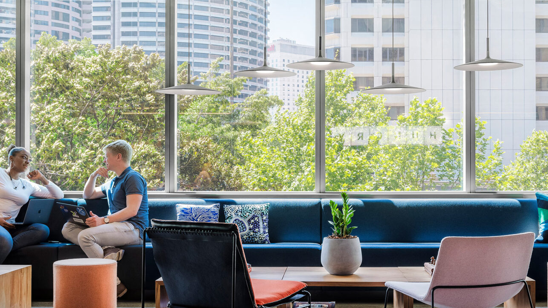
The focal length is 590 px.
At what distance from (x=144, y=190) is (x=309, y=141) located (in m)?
2.07

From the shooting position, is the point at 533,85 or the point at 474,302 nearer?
the point at 474,302

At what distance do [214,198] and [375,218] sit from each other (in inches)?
74.7

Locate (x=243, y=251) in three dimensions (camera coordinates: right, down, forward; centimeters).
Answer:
(-16, 51, 311)

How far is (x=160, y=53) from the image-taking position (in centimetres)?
713

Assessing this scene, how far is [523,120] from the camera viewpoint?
22.1 ft

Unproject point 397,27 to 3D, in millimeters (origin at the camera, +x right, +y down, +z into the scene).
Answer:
(1453, -1497, 6895)

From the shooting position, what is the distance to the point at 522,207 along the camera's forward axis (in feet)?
19.9

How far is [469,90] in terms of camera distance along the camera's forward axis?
6756 mm

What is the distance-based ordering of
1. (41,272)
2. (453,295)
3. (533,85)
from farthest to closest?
(533,85) → (41,272) → (453,295)

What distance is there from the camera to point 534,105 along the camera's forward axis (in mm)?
6721

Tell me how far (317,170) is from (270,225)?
1.02 metres

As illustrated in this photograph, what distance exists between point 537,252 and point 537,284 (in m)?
0.30

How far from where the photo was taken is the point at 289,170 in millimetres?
6955

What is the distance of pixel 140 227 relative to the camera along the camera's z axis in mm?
5726

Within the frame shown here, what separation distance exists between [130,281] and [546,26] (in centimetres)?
537

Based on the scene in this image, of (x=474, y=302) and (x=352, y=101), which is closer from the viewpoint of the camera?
(x=474, y=302)

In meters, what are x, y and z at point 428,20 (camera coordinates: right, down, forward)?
(1.82, -1.58, 6.88)

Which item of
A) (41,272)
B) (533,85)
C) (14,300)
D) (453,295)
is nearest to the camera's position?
(453,295)

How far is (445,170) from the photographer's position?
22.3 feet

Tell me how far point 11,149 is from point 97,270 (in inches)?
85.2

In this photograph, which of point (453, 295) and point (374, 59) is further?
point (374, 59)

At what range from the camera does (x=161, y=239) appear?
3.37 meters
